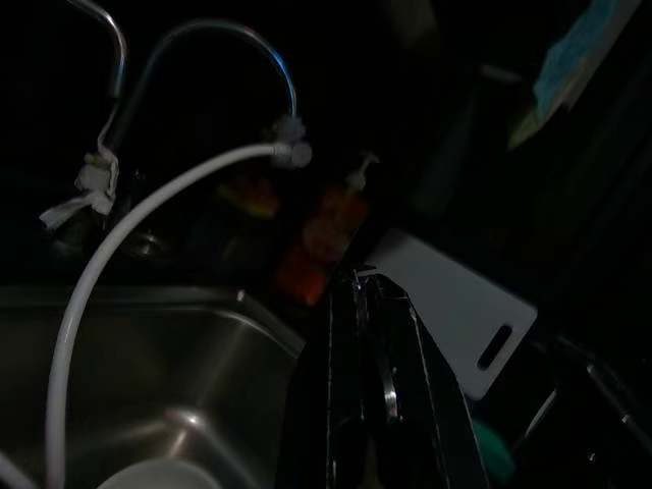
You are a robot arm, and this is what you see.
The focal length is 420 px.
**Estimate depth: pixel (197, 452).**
Roughly 54.1cm.

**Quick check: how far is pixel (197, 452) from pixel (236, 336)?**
Roughly 15.6cm.

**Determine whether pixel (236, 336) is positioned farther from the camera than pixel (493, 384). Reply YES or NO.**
NO.

